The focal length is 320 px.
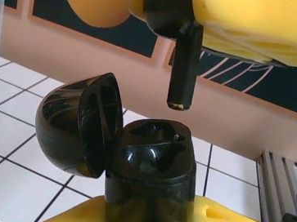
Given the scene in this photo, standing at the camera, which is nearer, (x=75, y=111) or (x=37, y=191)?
(x=75, y=111)

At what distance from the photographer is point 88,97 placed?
74mm

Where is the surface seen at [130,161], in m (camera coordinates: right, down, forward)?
(-0.004, 0.011, 0.074)

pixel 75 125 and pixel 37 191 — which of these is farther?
pixel 37 191

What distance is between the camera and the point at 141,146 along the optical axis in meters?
0.076

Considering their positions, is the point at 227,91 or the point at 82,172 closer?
the point at 82,172

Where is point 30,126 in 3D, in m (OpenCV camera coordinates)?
(-0.206, 0.028, 0.560)

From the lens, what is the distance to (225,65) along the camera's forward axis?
70.2 centimetres

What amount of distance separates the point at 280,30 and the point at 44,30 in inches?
30.60

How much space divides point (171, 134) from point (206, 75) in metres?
0.653

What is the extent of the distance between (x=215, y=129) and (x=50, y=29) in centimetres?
46.0

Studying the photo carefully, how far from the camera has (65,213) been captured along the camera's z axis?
0.079m

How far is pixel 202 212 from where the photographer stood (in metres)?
0.079

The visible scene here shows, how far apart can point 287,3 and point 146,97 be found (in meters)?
0.710

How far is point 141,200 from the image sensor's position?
0.066 meters

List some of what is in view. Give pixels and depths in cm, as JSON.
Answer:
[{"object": "black earbud", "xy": [168, 2], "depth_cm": 6.6}, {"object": "black charging case", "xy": [150, 188], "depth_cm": 6.5}, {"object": "lid", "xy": [80, 122], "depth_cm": 6.7}]

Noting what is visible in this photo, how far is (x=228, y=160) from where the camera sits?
665 millimetres

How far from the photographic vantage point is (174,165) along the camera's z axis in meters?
0.072
